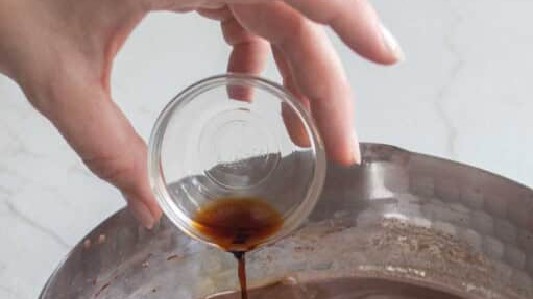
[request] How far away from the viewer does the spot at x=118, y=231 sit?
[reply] ~776 mm
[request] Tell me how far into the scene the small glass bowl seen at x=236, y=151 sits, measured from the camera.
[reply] ~786 mm
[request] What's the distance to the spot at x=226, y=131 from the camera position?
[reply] ~783 mm
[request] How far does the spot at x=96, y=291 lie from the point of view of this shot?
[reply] ~779 mm
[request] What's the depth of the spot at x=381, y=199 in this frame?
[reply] ~826 mm
